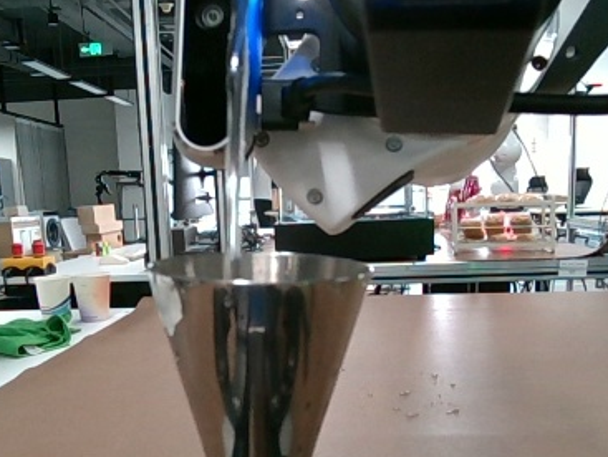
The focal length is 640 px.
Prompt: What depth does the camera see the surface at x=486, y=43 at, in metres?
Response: 0.138 m

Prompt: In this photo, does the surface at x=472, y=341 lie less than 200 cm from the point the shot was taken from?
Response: yes

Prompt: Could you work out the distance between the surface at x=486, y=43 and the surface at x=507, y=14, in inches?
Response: 0.3 in

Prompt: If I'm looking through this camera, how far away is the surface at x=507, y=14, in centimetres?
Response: 13.4 cm

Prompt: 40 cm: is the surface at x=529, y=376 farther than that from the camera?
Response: yes

